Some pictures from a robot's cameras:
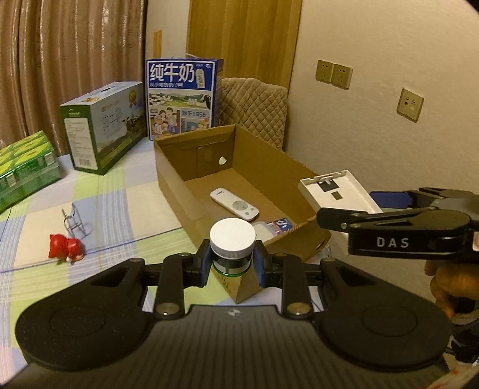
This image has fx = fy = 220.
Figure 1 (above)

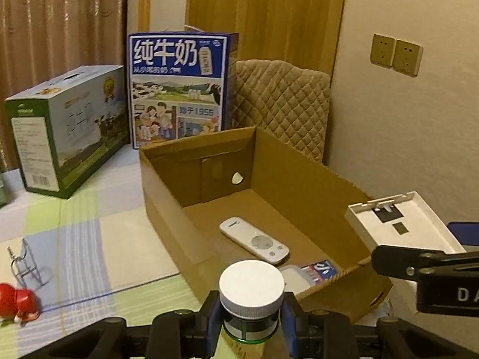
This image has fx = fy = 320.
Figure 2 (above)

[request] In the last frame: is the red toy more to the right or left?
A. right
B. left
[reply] B.
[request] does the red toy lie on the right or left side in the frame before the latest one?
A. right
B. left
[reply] B.
